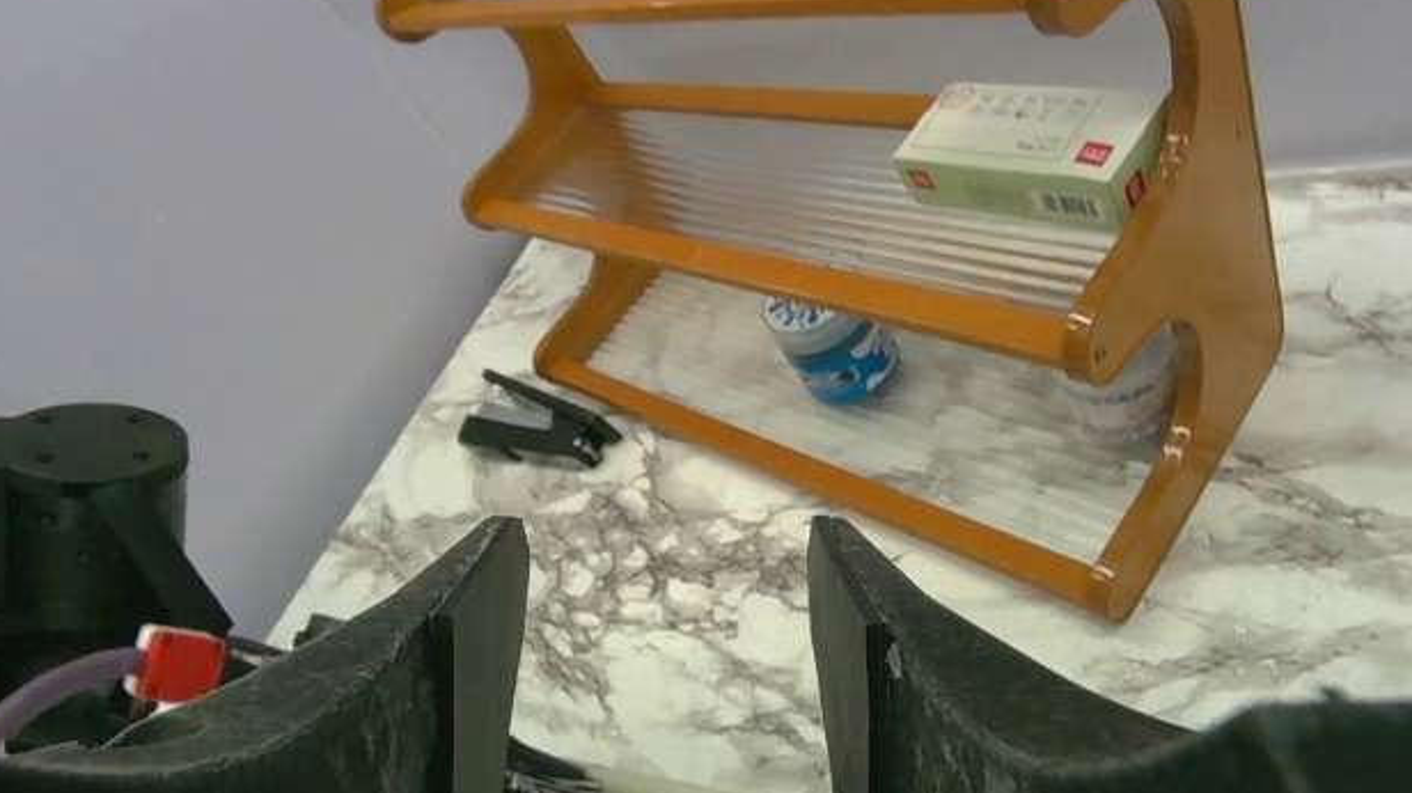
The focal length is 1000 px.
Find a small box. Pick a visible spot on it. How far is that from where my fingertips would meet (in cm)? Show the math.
Where the fingertips would meet: pixel (671, 538), depth ≈ 14.9 cm
Small box: pixel (1021, 152), depth ≈ 42.6 cm
Forward = object depth − fingertip depth = 42.6 − 14.9 = 27.7 cm
Right of the fingertips ≈ 14.0 cm
Down from the fingertips ≈ -13.0 cm
Distance = √(forward² + right² + down²) = √(27.7² + 14.0² + (-13.0)²) = 33.6 cm
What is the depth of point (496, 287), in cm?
102.5
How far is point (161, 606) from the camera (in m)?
0.335
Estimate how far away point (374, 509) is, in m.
0.842
